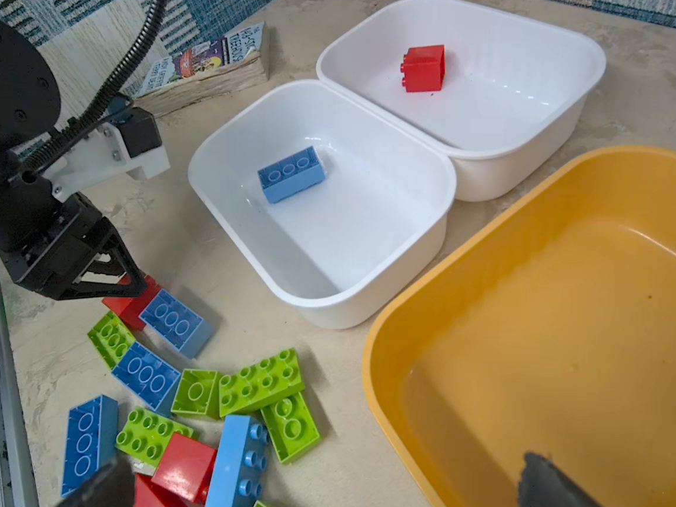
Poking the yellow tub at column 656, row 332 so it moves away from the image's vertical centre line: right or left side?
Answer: Left
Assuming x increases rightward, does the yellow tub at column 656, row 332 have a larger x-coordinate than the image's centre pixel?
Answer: Yes
